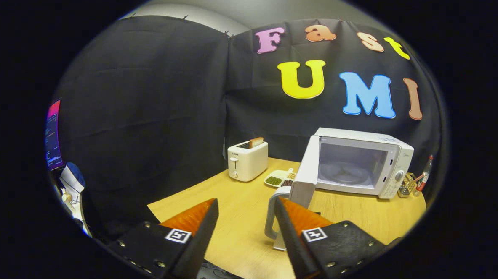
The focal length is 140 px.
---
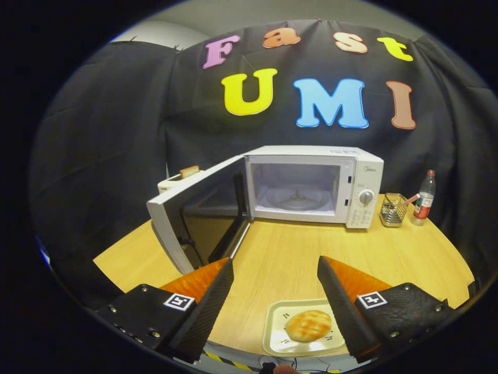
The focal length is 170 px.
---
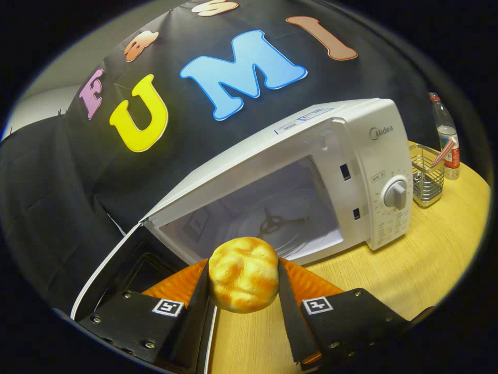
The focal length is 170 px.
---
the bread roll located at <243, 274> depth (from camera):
10.3 centimetres
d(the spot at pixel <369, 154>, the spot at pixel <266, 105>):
42.6 centimetres
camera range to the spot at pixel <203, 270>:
11.1 centimetres
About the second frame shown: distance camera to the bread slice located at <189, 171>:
66.1 centimetres
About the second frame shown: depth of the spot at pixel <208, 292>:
8.6 centimetres
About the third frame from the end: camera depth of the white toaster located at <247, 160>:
54.4 centimetres
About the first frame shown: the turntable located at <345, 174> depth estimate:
47.6 centimetres
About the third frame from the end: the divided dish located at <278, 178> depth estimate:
58.6 centimetres
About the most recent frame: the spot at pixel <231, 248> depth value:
12.5 centimetres
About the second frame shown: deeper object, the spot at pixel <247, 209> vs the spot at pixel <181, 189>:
The spot at pixel <247, 209>
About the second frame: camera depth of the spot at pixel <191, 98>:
87.8 centimetres
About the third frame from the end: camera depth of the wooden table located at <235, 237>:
26.7 centimetres
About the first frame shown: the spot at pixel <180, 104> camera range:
73.4 centimetres
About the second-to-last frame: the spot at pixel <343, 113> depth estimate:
62.3 centimetres
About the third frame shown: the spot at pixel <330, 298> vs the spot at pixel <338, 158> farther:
The spot at pixel <338, 158>
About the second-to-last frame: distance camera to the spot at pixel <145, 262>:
38.3 centimetres
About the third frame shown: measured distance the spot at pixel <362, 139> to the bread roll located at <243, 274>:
15.8 centimetres
